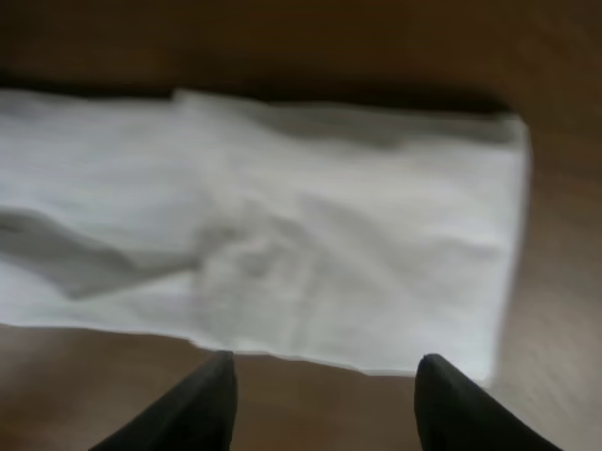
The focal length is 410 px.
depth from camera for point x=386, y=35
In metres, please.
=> The depth is 0.210 m.
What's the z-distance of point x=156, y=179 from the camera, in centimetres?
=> It's 25.1 cm away.
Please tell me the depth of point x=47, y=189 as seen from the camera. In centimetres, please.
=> Looks like 24.8 cm.
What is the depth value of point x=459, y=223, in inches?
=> The camera is 7.9 in from point x=459, y=223.
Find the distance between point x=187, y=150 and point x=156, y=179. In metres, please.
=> 0.028 m or so.
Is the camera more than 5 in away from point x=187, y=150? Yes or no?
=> yes
